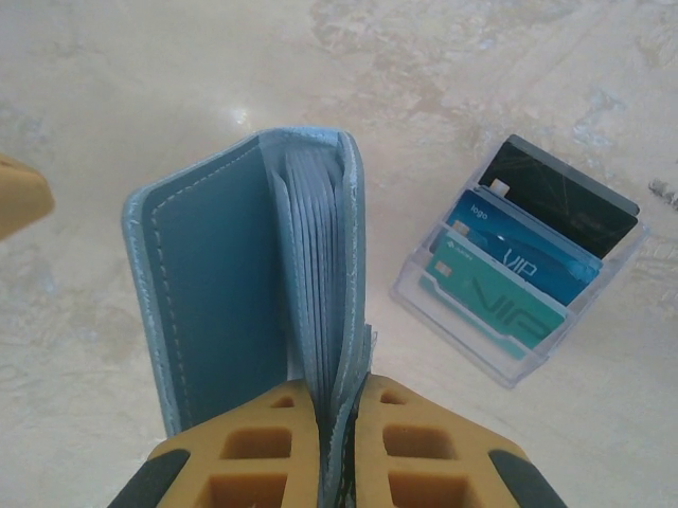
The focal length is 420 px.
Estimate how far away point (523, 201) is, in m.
0.27
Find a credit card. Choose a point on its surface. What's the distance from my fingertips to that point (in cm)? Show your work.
Where the fingertips would meet: at (339, 401), depth ≈ 9.4 cm
Credit card: at (573, 203), depth ≈ 25.1 cm
Ahead = object depth − fingertip depth = 25.1 − 9.4 = 15.7 cm
Right of the fingertips ≈ 14.3 cm
Down from the fingertips ≈ -6.3 cm
Straight-line distance = √(ahead² + right² + down²) = √(15.7² + 14.3² + (-6.3)²) = 22.2 cm
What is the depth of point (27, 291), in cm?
35.9
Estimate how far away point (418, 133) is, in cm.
35.7
